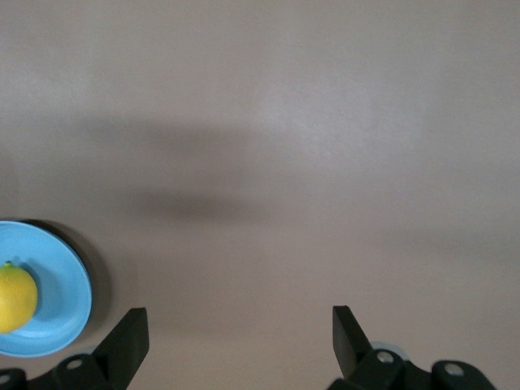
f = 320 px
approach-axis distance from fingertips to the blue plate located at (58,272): 26.3cm
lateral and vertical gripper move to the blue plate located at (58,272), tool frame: left: 26.7cm, down: 7.6cm
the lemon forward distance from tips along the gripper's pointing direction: 22.7cm
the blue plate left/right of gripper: left
